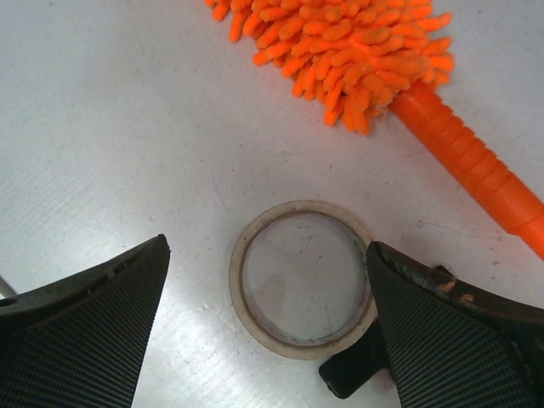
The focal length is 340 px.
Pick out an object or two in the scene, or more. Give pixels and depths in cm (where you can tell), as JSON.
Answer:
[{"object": "handle", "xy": [472, 161], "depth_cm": 18.7}, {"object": "tape ring", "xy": [302, 288]}]

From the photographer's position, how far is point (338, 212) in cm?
20.2

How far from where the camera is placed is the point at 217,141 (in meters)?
0.211

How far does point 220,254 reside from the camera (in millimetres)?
205

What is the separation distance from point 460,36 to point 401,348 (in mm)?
215

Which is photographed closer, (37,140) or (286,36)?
(286,36)

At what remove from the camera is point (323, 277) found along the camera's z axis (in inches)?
8.15

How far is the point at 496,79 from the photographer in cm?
22.3

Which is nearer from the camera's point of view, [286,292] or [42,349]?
[42,349]

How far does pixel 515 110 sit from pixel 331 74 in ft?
0.445

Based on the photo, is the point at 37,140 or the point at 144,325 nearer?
the point at 144,325

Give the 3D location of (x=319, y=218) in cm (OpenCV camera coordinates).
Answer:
(3.0, 0.6, 21.0)

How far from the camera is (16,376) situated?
0.212 ft

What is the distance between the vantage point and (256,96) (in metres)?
0.214

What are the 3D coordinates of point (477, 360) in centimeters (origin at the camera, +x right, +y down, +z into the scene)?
(4.4, 3.3, 7.1)

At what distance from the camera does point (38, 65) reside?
0.209 metres

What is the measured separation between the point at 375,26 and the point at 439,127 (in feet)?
0.214

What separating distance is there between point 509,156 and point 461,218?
5.4 centimetres
